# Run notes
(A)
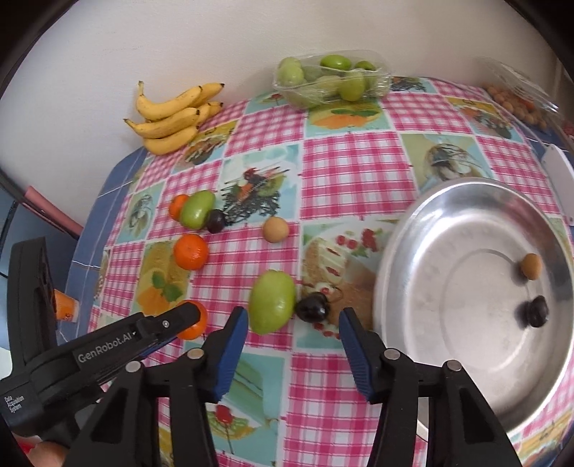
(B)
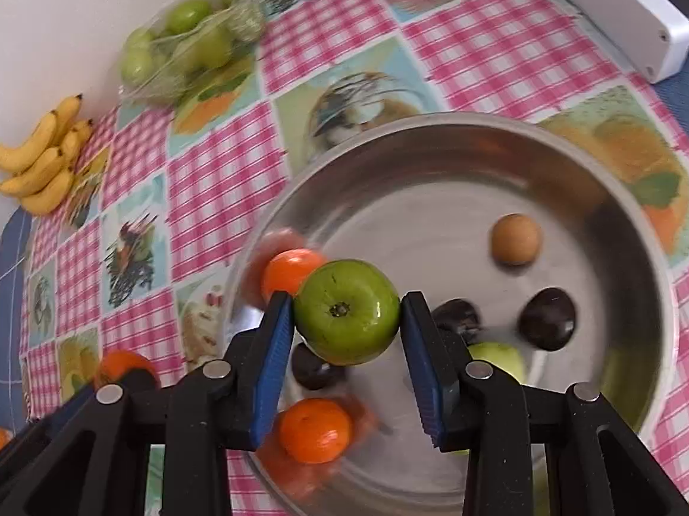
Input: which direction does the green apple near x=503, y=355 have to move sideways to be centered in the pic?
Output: left
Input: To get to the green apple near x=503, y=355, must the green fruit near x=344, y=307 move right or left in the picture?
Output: right
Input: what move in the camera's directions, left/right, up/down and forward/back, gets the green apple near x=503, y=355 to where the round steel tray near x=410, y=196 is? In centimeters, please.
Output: left 3cm / up 7cm / forward 8cm
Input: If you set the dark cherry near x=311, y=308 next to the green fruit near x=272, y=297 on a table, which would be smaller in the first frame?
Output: the dark cherry
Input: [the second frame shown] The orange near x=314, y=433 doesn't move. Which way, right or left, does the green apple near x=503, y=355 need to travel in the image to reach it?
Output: left
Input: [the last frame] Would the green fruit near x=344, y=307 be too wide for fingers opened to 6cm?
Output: no
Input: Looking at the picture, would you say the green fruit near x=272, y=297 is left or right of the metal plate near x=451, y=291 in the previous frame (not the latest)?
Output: left
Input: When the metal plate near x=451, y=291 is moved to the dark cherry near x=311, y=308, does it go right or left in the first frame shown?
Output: left
